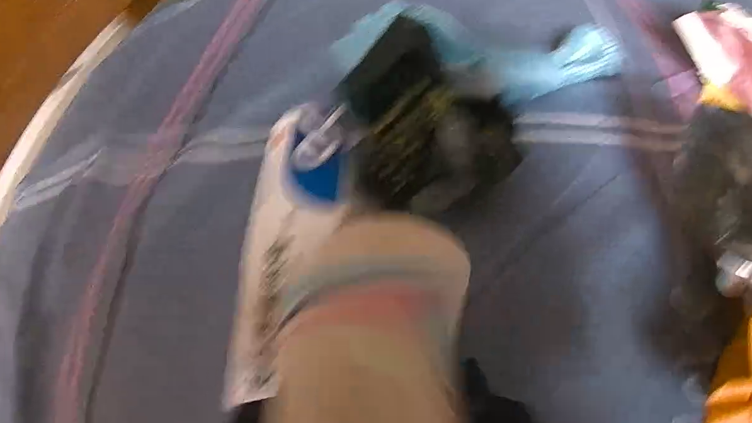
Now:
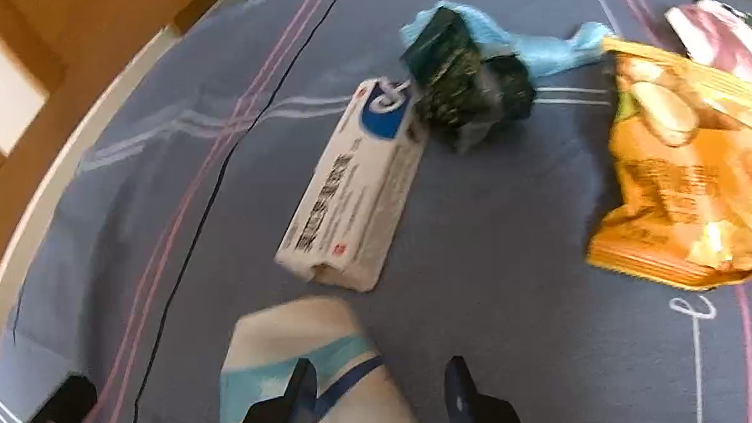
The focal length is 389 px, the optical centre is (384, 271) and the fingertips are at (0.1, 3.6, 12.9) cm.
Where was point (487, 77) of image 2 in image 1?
[454, 129]
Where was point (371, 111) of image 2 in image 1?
[295, 169]
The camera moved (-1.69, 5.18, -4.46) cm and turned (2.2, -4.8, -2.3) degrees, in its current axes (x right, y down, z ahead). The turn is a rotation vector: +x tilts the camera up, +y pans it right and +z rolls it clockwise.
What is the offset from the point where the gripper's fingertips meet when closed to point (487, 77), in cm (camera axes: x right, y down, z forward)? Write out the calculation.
Same point in image 1: (454, 129)
Lens distortion: too large to triangulate
Estimated depth: about 16.9 cm
Right of the camera: about 5.0 cm
Down from the camera: about -9.5 cm
From the fingertips = (right, down, depth) - fingertips = (5.0, -9.5, 16.9) - (0.1, 3.6, 12.9) = (4.9, -13.1, 4.0) cm
Between the fingers? no
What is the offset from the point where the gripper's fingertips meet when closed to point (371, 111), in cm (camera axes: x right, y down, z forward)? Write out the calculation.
Same point in image 1: (295, 169)
Lens distortion: too large to triangulate
Estimated depth: about 21.2 cm
Right of the camera: about -0.8 cm
Down from the camera: about -9.2 cm
From the fingertips = (right, down, depth) - fingertips = (-0.8, -9.2, 21.2) - (0.1, 3.6, 12.9) = (-0.9, -12.8, 8.3) cm
Between the fingers? no
